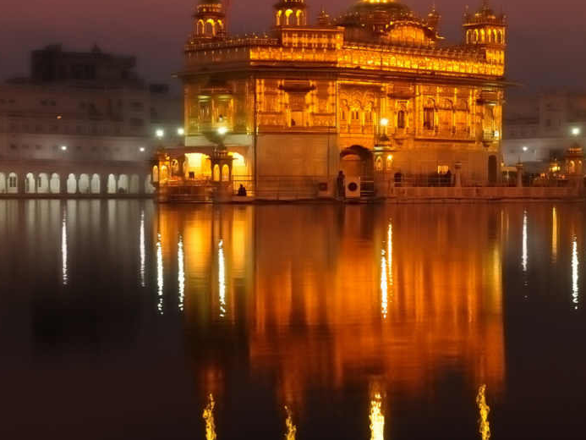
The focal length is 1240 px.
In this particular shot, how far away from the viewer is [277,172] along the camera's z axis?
2146 inches

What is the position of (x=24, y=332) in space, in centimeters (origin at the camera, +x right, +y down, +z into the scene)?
(-214, 90, 1006)

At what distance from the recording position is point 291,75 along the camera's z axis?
179 ft

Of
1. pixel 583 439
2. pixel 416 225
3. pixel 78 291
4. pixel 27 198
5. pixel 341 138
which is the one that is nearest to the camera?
pixel 583 439

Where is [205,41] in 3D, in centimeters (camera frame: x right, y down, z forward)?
(-406, -823, 5769)

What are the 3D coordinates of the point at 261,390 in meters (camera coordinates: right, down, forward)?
(-0.19, 1.04, 7.59)

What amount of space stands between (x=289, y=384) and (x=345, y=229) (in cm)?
1871

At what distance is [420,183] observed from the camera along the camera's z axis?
192 feet

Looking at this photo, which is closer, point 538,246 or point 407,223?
point 538,246

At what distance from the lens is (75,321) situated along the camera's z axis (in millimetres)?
10719

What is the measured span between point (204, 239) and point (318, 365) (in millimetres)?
14344

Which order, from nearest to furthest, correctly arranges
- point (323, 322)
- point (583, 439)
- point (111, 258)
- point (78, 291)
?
point (583, 439), point (323, 322), point (78, 291), point (111, 258)

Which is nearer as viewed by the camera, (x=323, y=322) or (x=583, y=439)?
(x=583, y=439)

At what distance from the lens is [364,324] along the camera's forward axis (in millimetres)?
10410

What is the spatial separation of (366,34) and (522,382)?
53211 mm

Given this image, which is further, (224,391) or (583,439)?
(224,391)

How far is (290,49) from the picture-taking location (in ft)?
181

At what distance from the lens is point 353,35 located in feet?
196

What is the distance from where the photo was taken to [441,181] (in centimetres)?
5915

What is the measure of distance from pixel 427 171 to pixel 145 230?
34.2 meters

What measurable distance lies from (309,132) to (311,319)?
4439 cm

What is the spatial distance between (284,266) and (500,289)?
12.0 ft

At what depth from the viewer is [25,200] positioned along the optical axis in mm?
64143
